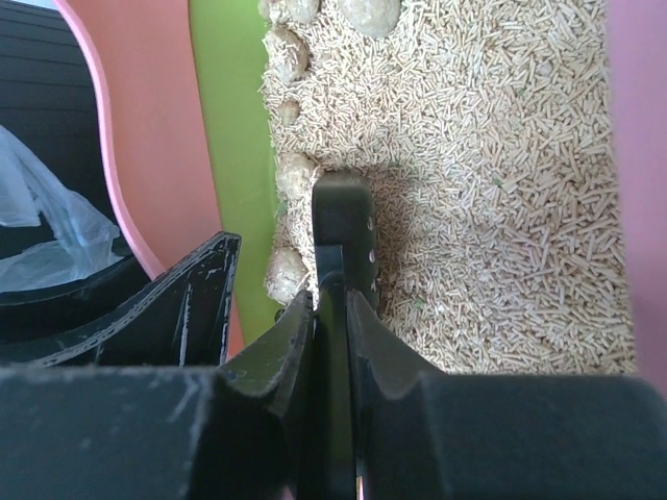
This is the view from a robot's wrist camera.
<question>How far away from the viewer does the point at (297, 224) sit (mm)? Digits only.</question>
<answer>272</answer>
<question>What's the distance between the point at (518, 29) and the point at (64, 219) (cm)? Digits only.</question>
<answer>24.4</answer>
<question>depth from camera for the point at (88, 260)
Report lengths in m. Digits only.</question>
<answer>0.242</answer>
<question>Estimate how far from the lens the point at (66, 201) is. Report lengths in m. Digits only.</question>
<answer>0.228</answer>
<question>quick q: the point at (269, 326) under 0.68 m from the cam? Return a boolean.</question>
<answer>True</answer>
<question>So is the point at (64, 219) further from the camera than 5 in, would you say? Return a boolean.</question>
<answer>True</answer>
